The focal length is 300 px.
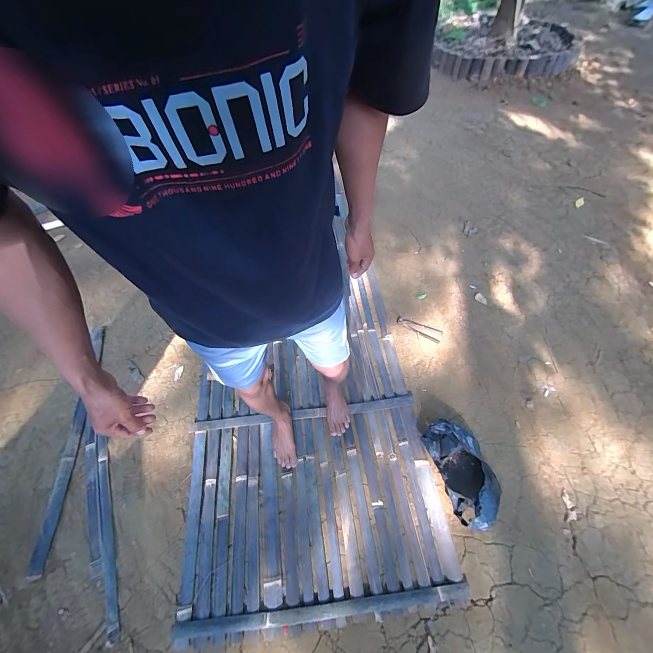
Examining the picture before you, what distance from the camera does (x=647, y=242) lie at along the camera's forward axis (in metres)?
1.711

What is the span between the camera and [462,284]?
1575mm

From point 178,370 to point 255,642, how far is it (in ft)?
3.101

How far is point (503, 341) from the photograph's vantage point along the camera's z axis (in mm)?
1383

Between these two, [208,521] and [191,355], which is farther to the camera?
[191,355]

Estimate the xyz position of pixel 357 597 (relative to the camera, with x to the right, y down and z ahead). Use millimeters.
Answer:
(94, 814, 889)

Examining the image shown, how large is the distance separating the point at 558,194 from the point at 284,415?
2.247 meters

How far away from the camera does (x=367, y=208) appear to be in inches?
19.95

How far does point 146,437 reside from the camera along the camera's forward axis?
113.8 centimetres

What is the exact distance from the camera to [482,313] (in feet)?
4.799

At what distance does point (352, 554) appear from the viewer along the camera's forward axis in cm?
94.9

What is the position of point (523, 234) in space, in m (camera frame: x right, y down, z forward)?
(1.145, -0.536, 1.718)

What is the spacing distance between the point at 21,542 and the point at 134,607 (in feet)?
1.456

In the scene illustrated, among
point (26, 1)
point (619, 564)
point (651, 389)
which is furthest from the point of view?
point (651, 389)

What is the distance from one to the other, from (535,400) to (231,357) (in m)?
1.247

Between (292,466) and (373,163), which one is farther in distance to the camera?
(292,466)

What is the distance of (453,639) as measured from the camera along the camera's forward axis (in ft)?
2.771

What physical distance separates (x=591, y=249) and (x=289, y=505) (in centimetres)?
202.2

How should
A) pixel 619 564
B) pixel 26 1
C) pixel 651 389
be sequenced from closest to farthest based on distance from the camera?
pixel 26 1, pixel 619 564, pixel 651 389

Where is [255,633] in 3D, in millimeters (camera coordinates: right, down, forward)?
(-203, 885, 851)

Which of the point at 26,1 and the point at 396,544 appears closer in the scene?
the point at 26,1

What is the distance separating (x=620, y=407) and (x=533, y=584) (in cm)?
77.2

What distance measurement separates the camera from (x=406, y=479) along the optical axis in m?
1.068
